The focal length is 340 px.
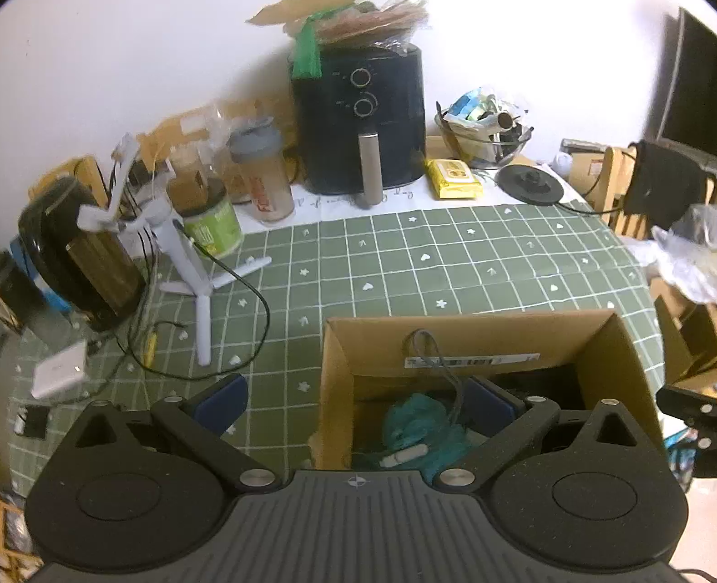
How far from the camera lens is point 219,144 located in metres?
0.64

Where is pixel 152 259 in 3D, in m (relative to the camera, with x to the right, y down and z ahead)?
(-0.420, -0.067, 0.596)

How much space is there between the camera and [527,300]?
0.46 m

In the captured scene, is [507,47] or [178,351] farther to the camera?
[507,47]

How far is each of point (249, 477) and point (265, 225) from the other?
0.60 metres

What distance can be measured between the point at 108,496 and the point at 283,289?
47.5 cm

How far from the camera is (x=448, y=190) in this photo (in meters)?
0.60

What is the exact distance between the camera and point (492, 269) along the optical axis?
0.50 metres

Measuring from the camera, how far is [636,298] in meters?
0.43

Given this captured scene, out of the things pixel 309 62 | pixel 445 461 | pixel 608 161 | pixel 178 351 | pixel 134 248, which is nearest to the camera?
pixel 445 461

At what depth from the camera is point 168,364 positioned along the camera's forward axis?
434 mm

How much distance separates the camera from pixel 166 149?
2.691ft

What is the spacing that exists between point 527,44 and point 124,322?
1173 mm

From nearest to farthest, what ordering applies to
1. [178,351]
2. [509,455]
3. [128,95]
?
[509,455]
[178,351]
[128,95]

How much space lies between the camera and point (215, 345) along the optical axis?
1.483ft

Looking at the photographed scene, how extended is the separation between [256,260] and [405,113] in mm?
366

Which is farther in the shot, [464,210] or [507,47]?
[507,47]

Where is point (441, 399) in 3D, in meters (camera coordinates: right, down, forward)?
(0.081, 0.105, 0.312)

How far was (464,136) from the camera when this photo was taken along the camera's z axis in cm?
60.6

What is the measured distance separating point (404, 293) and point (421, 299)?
2.5 cm

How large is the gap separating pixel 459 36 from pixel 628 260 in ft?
2.25

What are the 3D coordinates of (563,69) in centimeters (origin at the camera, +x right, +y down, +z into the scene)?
(61.7, -67.1, 70.8)

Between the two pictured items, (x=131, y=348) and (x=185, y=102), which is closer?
(x=131, y=348)
